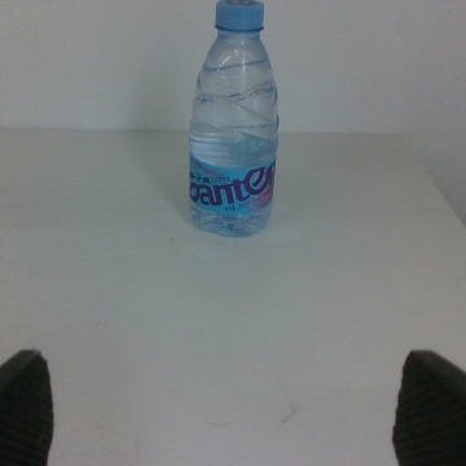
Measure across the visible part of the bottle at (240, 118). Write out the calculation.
Actual size ≈ 6.4 cm
Opposite edges: (190, 118), (278, 118)
Size in the image = 278 − 190 = 88 px
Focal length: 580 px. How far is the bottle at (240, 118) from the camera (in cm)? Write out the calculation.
Distance = focal length × actual size ÷ size in the image = 580 × 6.4 ÷ 88 = 42.2 cm
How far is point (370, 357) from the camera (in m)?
0.343
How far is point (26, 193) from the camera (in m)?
0.521
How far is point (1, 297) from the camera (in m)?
0.393
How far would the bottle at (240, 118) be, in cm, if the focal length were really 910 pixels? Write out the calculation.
Distance = focal length × actual size ÷ size in the image = 910 × 6.4 ÷ 88 = 66.2 cm
